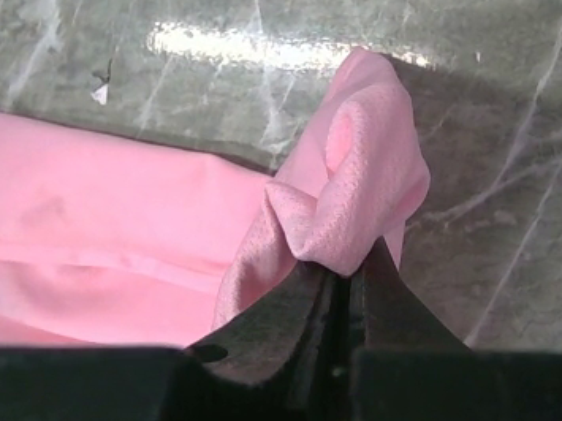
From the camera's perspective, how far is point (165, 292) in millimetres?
313

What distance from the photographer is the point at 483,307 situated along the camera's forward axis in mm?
261

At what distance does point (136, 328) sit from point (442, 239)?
155 millimetres

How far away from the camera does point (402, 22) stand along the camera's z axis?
255 mm

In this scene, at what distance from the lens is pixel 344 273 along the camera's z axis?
0.112 metres

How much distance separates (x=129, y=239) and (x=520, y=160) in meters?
0.187

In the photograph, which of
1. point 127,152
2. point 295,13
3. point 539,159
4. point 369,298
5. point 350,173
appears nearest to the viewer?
point 369,298

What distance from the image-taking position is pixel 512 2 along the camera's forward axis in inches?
9.27

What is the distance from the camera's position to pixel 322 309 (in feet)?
0.310

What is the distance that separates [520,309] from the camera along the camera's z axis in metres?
0.255

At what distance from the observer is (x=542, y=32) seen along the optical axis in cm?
23.3

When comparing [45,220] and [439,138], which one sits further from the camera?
[45,220]

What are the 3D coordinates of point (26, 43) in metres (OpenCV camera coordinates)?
(-0.129, -0.086, 0.332)

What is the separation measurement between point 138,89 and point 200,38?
41 mm

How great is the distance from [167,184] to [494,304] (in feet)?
0.524

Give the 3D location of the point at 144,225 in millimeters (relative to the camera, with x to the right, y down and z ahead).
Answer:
(-64, 7, 311)

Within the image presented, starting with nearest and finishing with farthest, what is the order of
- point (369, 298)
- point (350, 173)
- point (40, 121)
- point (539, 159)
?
point (369, 298) < point (350, 173) < point (539, 159) < point (40, 121)

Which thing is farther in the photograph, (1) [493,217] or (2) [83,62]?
(2) [83,62]

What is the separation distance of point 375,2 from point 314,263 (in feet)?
0.578

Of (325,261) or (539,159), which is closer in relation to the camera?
(325,261)

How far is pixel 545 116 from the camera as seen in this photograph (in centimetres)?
23.8

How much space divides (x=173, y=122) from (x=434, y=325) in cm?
23.9

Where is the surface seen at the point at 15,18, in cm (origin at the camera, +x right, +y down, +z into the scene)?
(-13.5, -9.9, 33.2)
